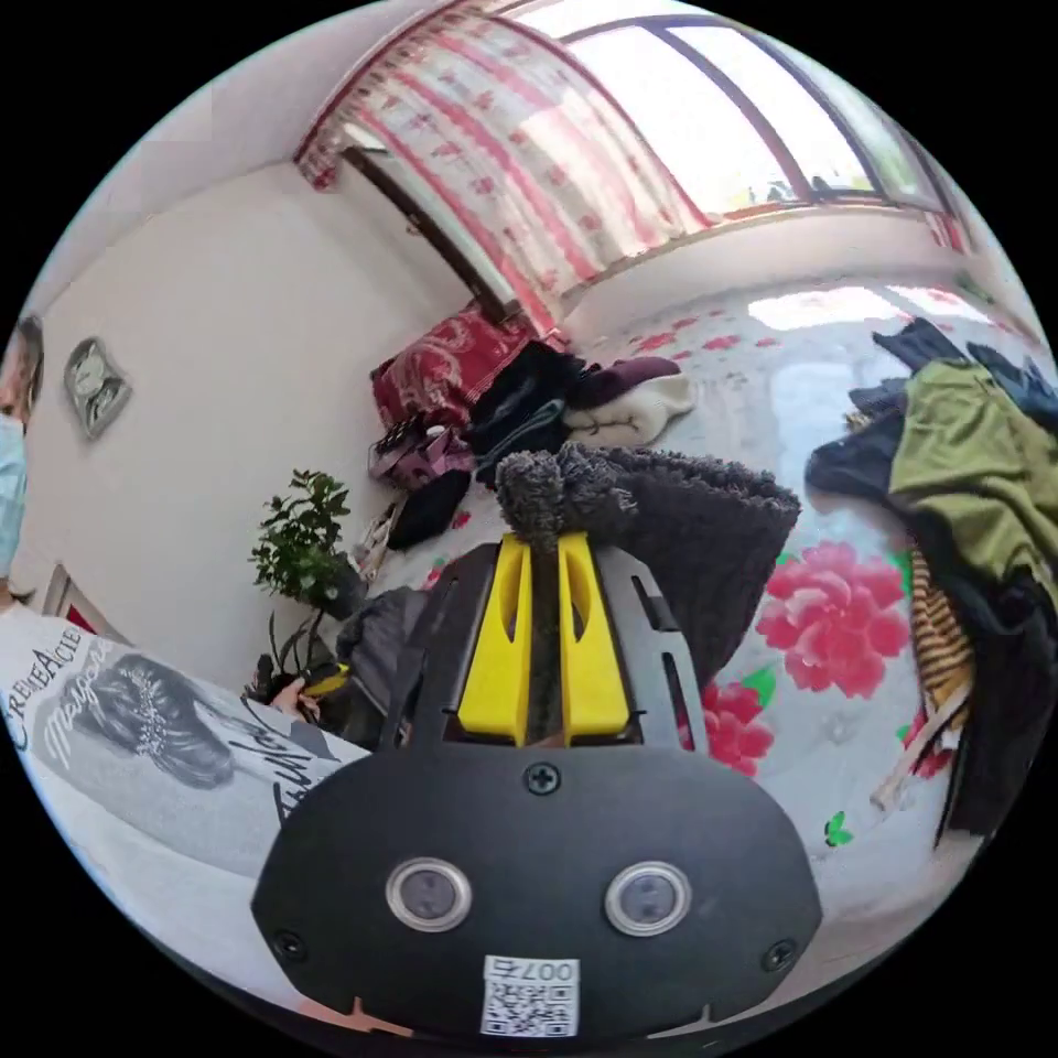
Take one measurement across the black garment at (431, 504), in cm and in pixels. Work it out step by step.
True size ~ 36.7 cm
Edge pixels: (408, 548), (451, 469)
Size in the image = sqrt((451 - 408)**2 + (548 - 469)**2) = 90 px
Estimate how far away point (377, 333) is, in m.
1.595
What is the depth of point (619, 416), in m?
0.728
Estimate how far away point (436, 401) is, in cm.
129.0
